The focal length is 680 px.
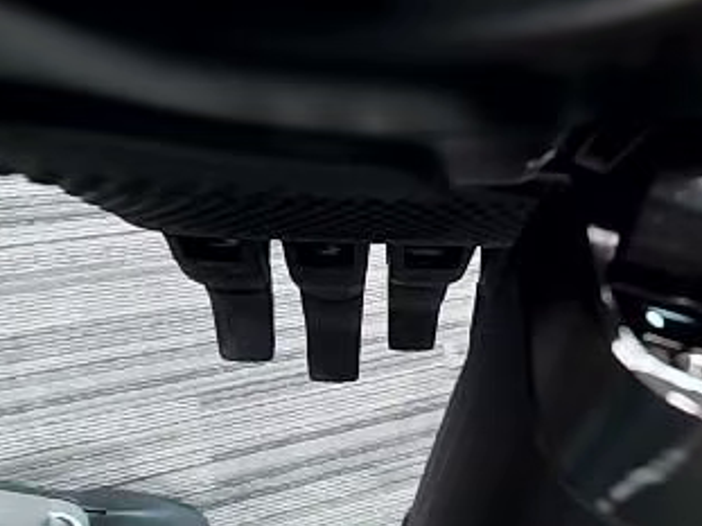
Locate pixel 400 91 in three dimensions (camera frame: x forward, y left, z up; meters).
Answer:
(0.057, -0.004, 0.013)

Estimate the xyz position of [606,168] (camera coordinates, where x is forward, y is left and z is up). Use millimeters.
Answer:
(63, -23, 9)

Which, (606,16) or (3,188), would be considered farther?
(3,188)

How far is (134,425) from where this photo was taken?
1.837 ft

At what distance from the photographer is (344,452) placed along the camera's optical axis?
593 millimetres

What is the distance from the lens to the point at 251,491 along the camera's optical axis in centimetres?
56.9

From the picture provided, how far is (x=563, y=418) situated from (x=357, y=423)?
560 millimetres

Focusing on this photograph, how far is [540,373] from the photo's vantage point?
0.060m

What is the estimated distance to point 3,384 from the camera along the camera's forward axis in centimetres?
54.8

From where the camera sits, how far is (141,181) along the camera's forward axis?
0.242 ft

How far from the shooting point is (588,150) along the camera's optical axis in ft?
0.202

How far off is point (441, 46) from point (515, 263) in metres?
0.025

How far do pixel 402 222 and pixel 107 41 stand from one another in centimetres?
3.8

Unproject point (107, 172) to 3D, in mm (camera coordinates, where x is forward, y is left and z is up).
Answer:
(71, 23, 8)

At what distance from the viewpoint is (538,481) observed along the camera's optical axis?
5.9 centimetres

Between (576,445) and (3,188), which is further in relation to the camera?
(3,188)

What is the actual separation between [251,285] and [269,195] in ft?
0.192

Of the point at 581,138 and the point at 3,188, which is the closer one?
the point at 581,138

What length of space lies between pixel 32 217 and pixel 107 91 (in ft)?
1.855

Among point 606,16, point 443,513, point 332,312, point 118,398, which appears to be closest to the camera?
point 606,16

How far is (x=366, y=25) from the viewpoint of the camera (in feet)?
0.172

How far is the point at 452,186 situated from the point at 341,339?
0.312 ft

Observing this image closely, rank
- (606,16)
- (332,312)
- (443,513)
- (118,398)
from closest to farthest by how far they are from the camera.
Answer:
1. (606,16)
2. (443,513)
3. (332,312)
4. (118,398)
